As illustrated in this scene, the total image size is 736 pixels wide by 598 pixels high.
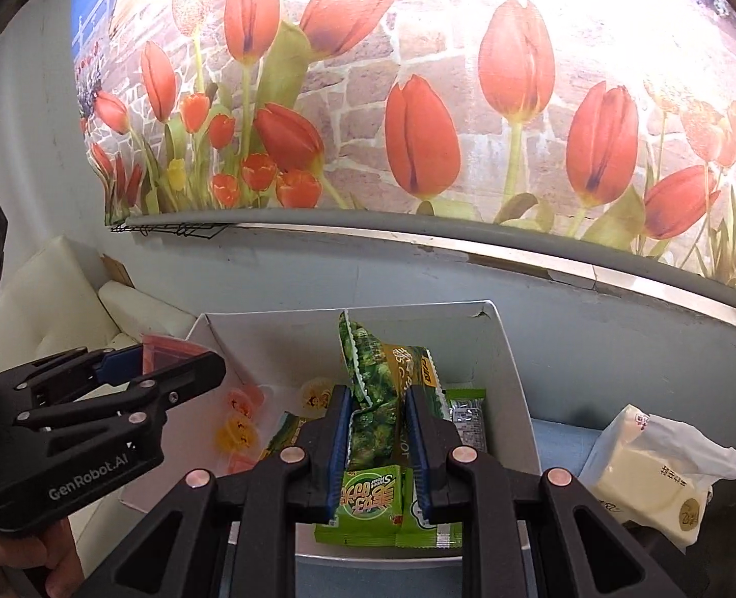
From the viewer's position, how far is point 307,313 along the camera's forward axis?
0.280 m

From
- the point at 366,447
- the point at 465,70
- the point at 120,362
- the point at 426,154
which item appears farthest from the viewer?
the point at 426,154

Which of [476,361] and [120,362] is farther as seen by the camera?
[476,361]

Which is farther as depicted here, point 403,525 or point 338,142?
point 338,142

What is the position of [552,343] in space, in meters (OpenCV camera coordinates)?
(0.215, 0.050, 0.318)

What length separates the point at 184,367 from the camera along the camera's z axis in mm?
124

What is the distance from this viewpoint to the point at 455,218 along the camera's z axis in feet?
0.815

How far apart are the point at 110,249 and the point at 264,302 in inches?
30.13

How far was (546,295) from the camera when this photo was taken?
11.53 inches

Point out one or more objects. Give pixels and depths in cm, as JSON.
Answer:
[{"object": "blue cloth", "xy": [563, 442], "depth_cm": 25.9}, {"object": "green pea snack bag", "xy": [370, 385], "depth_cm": 12.2}]

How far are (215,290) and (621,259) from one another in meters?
0.643

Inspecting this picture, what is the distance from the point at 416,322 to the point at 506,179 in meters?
0.146

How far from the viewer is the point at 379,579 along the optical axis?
0.182 metres

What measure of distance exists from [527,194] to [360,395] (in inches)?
7.73

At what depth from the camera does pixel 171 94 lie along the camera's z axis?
28.4cm

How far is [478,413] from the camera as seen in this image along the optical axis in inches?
10.00

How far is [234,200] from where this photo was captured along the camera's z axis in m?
0.334

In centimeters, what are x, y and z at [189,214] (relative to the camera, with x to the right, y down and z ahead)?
(-24.9, -12.0, 37.7)
